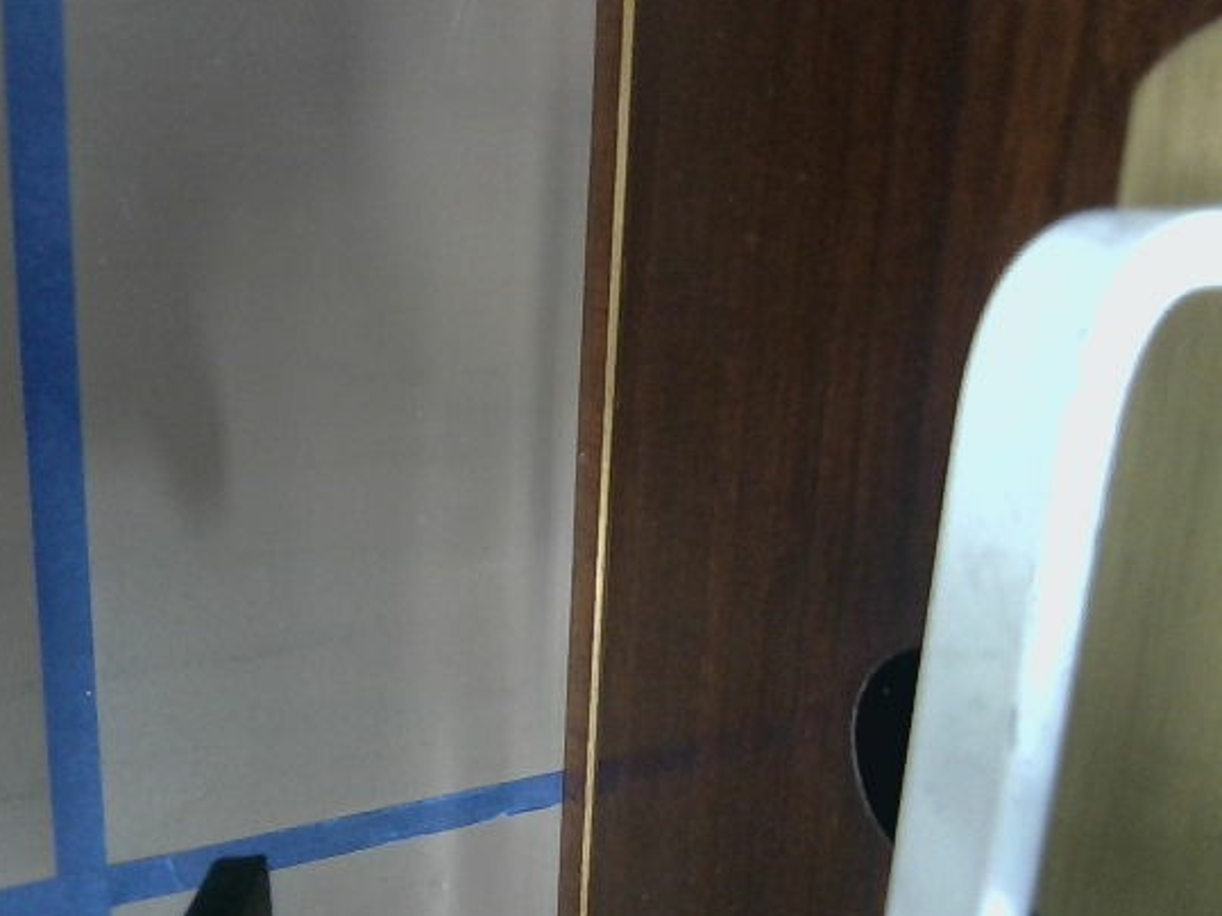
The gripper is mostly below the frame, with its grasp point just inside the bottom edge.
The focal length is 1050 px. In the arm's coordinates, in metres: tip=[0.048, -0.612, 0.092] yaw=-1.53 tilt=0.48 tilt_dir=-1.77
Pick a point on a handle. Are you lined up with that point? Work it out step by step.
Handle: at (996, 626)
Where the gripper would land: (368, 664)
Error right in the picture ≈ 0.016 m
Error up in the picture ≈ 0.054 m
Picture right, in the arm's axes = (cos(yaw), sin(yaw)) = (cos(-1.53), sin(-1.53)) = (0.041, -0.999)
Picture up, in the arm's axes = (-sin(yaw), cos(yaw)) = (0.999, 0.041)
Move = error right × picture right + error up × picture up = 0.016 × (0.041, -0.999) + 0.054 × (0.999, 0.041) = (0.055, -0.014) m
New position = tip + move = (0.048, -0.612) + (0.055, -0.014) = (0.103, -0.626) m
Length of the move = √(0.055² + (-0.014)²) = 0.057 m
Lined up (within 0.02 m)? 0.057 ≥ 0.02, so no
